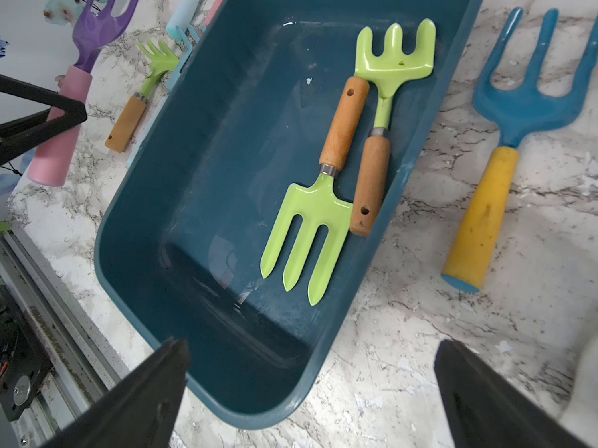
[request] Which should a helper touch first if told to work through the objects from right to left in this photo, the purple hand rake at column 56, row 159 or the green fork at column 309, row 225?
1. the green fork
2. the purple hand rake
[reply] 1
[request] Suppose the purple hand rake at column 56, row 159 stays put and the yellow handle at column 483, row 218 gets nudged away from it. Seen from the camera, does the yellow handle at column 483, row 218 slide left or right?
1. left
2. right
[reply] 2
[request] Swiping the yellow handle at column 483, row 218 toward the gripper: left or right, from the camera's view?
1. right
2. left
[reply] 2
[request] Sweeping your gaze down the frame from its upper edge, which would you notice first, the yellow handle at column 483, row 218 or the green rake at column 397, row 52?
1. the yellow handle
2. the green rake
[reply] 2
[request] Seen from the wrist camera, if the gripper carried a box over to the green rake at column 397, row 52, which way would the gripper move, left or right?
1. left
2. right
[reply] 2
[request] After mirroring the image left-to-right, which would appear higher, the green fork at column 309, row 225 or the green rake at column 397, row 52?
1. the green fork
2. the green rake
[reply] 2
